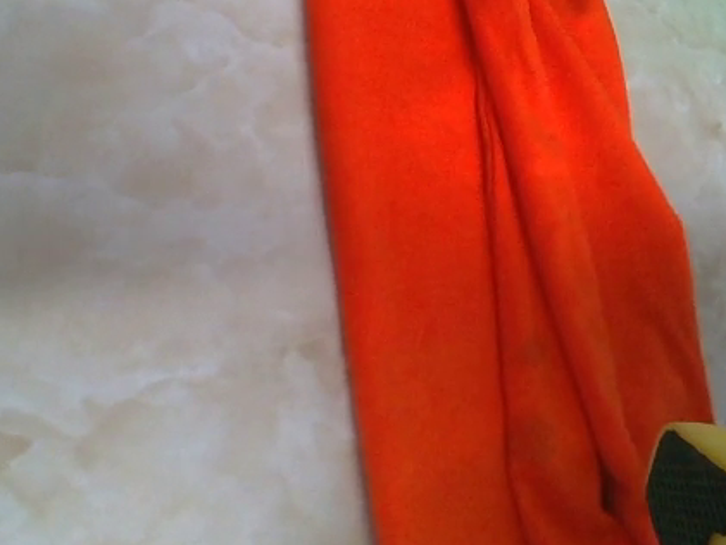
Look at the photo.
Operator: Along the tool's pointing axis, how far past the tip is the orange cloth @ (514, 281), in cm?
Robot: ~15.1 cm.
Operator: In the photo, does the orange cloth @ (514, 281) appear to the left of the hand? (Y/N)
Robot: N.
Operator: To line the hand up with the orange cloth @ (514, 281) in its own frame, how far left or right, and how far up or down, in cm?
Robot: Right 7.8 cm and down 6.8 cm.
